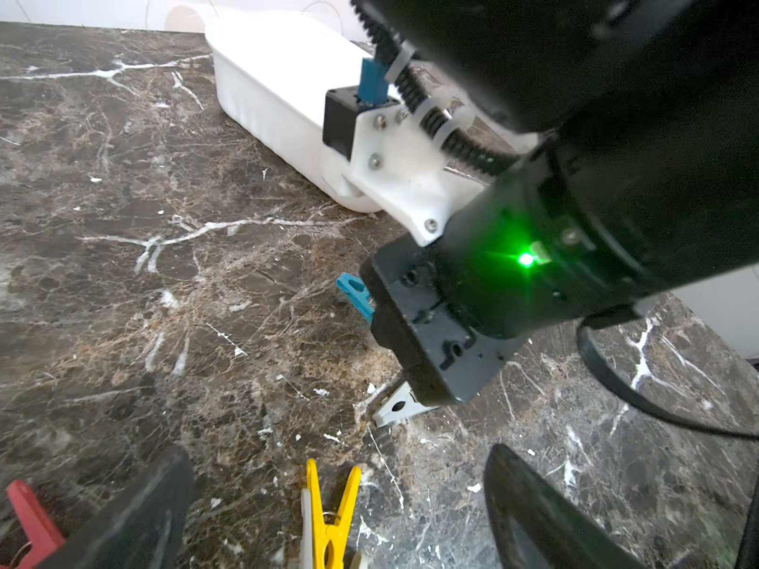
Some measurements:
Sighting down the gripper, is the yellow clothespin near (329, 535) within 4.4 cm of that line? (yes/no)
no
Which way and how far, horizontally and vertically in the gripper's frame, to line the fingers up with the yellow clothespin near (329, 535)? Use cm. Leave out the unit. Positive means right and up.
-0.3, -9.1
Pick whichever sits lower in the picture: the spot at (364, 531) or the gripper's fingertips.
the spot at (364, 531)
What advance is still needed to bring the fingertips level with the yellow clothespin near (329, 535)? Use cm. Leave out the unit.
2.7
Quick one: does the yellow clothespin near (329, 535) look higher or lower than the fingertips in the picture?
lower
